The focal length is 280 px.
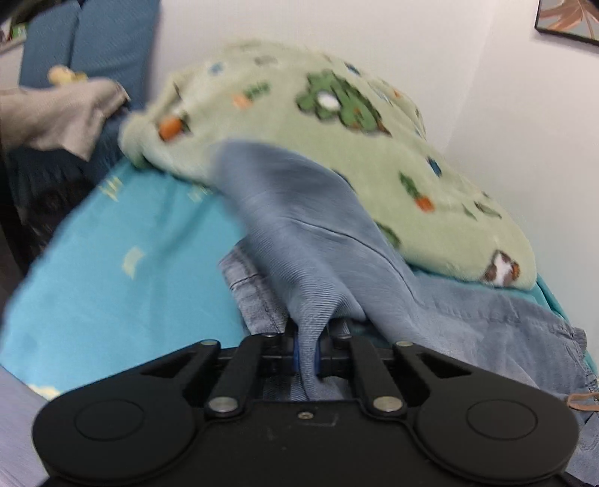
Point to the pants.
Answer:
(300,232)

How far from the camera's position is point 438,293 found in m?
0.350

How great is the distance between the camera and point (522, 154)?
0.628m

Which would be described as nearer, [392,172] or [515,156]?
[392,172]

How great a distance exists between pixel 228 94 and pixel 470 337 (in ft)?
1.706

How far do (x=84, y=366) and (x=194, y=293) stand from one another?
135 mm

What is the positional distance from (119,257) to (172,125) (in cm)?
24.0

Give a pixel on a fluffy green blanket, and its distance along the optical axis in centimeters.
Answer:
(318, 124), 42.8 centimeters

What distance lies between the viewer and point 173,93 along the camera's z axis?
40.9cm

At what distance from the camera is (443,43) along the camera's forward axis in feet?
2.377

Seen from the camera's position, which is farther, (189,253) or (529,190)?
(529,190)

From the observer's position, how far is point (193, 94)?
0.422 metres

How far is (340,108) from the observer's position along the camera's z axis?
0.452 m

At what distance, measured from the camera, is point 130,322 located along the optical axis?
0.213 meters

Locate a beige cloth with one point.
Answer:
(64, 115)

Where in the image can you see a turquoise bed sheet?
(112,254)

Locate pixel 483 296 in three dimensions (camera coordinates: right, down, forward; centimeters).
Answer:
(25.8, 5.8, 34.5)

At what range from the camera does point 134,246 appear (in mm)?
286

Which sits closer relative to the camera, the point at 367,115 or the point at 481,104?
the point at 367,115

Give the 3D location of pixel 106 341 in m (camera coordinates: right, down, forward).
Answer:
(-0.178, 0.075, 0.191)

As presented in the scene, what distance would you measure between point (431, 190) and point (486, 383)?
46.8 cm
